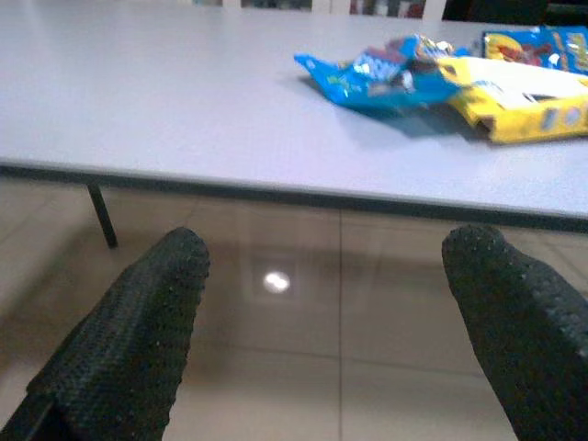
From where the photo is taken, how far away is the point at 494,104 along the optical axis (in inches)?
12.84

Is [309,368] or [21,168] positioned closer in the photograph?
[21,168]

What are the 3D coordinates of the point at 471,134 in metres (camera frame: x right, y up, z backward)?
(0.163, 0.080, -0.344)

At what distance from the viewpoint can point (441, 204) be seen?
27.1 centimetres

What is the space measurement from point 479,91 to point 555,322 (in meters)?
0.33

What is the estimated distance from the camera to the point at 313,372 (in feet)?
2.92

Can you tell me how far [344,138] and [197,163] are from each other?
128 millimetres

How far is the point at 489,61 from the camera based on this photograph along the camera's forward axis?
390 mm

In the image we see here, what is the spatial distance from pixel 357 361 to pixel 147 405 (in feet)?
3.03

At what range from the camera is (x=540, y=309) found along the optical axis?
0.07 metres

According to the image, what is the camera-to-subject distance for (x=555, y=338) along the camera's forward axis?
61mm

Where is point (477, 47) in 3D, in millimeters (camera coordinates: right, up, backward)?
(245, 236, -499)

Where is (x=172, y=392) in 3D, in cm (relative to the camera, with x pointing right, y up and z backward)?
(-2.5, -3.5, -7.6)

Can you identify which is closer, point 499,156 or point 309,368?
point 499,156

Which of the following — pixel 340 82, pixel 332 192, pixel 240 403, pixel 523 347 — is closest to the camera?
pixel 523 347

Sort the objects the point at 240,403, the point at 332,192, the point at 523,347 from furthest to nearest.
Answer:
1. the point at 240,403
2. the point at 332,192
3. the point at 523,347

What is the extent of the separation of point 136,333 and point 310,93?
0.38 metres

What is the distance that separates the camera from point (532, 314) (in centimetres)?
6.6

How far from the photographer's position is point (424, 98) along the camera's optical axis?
32.7 cm

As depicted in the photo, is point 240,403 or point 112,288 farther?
point 240,403

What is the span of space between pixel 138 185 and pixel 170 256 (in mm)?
229

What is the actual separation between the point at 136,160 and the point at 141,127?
2.17 inches

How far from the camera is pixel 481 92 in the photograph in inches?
13.31
